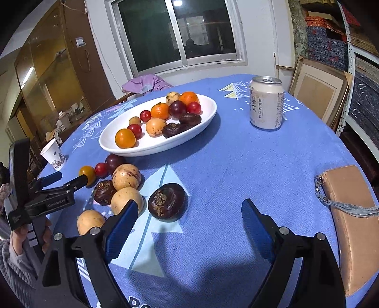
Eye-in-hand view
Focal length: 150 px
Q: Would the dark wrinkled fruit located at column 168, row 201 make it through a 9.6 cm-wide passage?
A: Yep
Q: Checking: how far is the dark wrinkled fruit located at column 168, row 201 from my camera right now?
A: Approximately 15.3 cm
